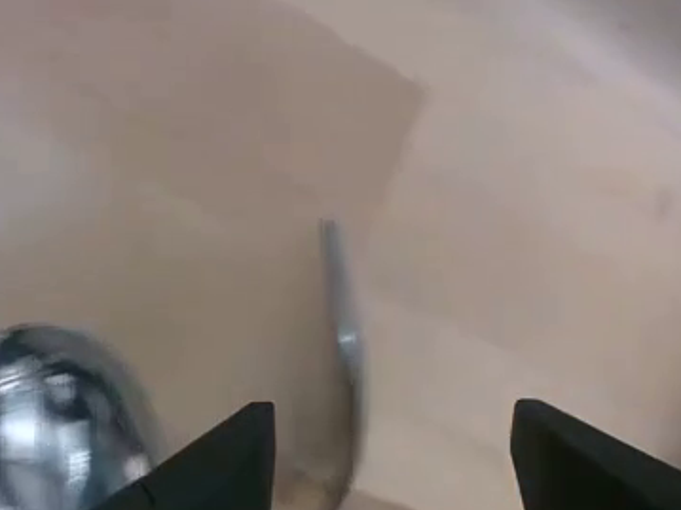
Q1. from the fingertips, is the thin metal handle near (349, 346) under 6cm away
A: No B: Yes
A1. B

